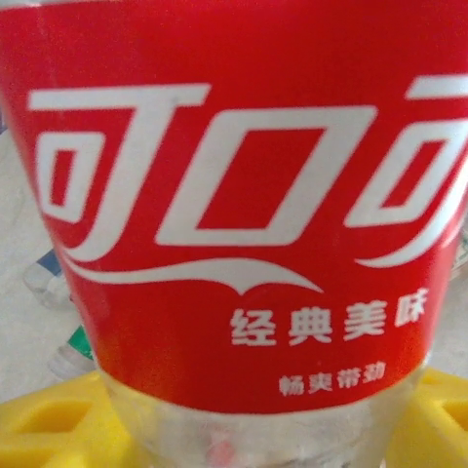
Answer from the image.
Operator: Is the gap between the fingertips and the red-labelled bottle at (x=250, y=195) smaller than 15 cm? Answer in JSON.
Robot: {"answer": true}
